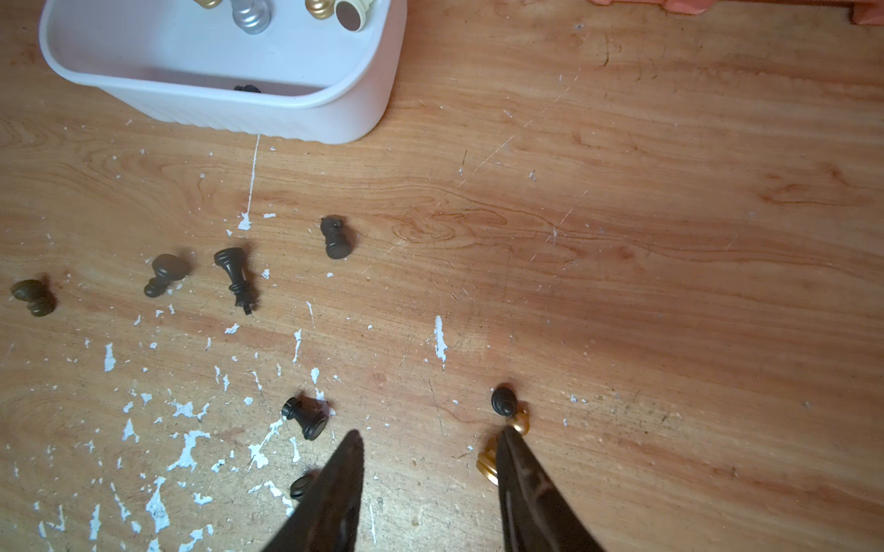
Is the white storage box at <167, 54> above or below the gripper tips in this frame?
Above
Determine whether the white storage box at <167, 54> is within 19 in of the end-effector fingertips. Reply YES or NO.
YES
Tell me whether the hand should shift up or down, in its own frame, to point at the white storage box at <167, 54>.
Up
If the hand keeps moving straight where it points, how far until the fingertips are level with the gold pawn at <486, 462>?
About 5.5 cm
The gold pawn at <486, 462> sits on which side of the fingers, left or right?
Right
